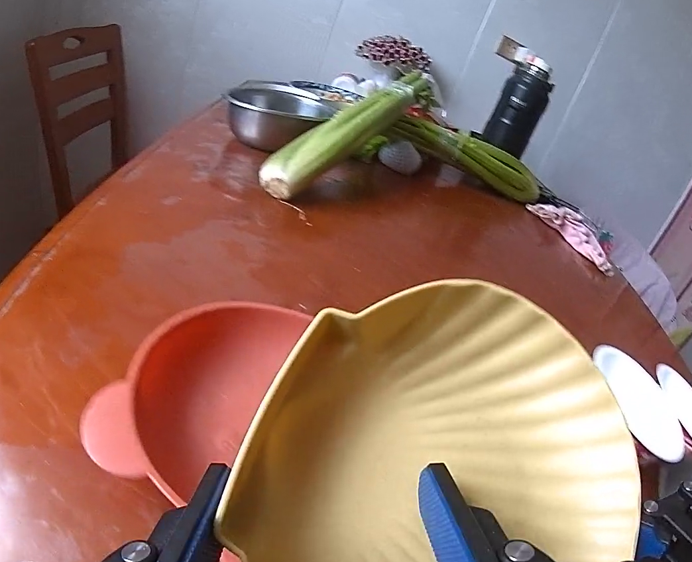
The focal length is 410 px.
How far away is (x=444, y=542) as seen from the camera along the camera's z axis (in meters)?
0.084

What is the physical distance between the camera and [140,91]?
1059 millimetres

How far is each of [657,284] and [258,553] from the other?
60.63 inches

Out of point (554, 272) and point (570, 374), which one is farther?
point (554, 272)

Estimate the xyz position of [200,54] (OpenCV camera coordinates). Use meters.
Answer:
(-0.409, -0.699, 1.022)

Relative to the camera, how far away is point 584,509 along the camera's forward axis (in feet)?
0.387

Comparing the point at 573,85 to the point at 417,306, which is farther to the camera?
the point at 573,85

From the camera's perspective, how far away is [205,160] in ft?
1.498

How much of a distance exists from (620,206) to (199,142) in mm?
1574

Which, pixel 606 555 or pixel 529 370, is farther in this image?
pixel 529 370

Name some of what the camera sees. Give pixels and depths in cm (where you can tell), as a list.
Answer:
- pink cloth [574,228]: 67.5 cm
- round brown table [103,274]: 25.2 cm
- wooden chair [81,95]: 83.0 cm
- yellow shell-shaped plate [434,432]: 14.0 cm
- black flask [519,101]: 72.9 cm
- steel basin [267,107]

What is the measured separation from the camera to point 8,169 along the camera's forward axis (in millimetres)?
874

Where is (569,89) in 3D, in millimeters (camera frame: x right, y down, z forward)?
(737, -687, 1117)

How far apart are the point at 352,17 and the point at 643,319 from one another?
1040mm

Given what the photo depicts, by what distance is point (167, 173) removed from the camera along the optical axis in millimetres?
405

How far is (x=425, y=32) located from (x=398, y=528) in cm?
125.6

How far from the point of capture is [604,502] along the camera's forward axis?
116mm

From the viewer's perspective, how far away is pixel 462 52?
1.067m
